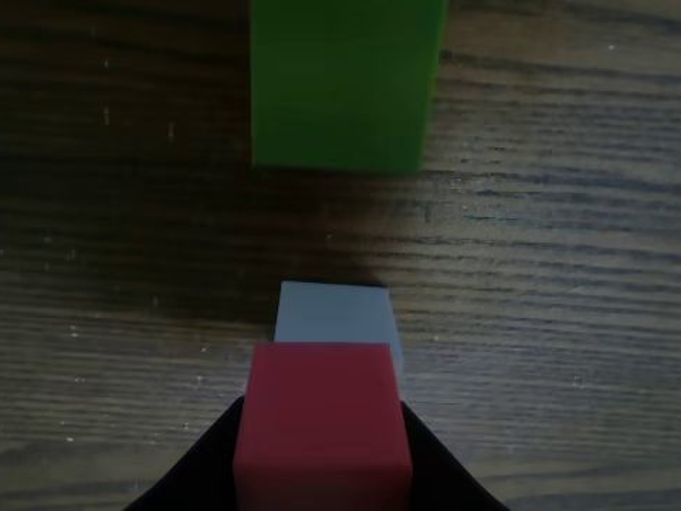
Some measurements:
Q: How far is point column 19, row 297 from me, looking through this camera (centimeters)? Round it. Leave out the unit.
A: 11
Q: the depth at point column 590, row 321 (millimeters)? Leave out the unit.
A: 120
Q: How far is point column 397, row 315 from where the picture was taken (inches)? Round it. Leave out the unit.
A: 5
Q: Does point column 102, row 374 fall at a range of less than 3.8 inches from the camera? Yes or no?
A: No.
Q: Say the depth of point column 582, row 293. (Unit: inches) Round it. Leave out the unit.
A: 5
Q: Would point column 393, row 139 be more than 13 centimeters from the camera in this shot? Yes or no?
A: No.
